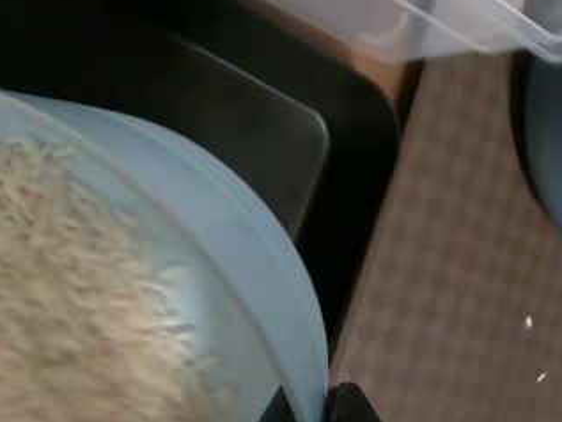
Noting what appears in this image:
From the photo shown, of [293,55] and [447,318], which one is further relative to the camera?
[447,318]

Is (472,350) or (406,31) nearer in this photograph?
(406,31)

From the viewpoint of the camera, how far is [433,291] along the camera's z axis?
11.92 inches

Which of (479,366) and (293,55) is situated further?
(479,366)

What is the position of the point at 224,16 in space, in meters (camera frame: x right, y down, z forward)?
(-0.021, -0.073, 0.218)

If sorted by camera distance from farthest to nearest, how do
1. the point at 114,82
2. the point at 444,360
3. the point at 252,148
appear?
the point at 444,360, the point at 252,148, the point at 114,82

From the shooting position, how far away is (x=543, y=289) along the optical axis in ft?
1.128

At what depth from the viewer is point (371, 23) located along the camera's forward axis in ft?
0.760

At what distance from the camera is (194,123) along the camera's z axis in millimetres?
238

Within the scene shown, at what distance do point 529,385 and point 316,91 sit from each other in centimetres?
22.9

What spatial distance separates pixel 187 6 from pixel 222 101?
4.1cm

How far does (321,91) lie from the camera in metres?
0.249

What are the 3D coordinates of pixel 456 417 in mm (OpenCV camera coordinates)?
(98, 115, 317)

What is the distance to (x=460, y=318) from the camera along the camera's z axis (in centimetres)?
31.3

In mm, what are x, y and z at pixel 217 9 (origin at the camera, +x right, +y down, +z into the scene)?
(-23, -74, 214)

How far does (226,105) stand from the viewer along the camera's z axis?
244 mm

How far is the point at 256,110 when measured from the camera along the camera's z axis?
250 mm

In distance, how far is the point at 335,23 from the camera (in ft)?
0.805

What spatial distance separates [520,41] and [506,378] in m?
0.216

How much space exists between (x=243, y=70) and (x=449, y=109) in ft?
0.386

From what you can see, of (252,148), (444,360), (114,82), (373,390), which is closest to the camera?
(114,82)

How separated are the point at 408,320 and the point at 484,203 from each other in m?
0.080

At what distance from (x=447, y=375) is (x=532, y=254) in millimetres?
91
